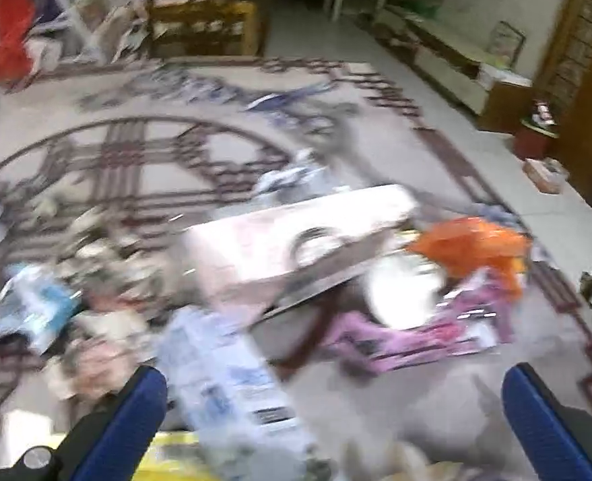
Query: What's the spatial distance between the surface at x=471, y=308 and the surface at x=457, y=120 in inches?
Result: approx. 101.8 inches
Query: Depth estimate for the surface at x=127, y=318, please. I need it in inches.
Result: approx. 9.4 inches
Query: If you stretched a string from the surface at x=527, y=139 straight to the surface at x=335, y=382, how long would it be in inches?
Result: approx. 97.2 inches
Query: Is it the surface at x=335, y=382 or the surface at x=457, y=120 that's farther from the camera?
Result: the surface at x=457, y=120
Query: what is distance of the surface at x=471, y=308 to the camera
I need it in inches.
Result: approx. 11.4 inches
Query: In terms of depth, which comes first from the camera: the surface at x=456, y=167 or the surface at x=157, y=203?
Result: the surface at x=157, y=203
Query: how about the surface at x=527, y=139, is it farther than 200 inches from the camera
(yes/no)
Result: no
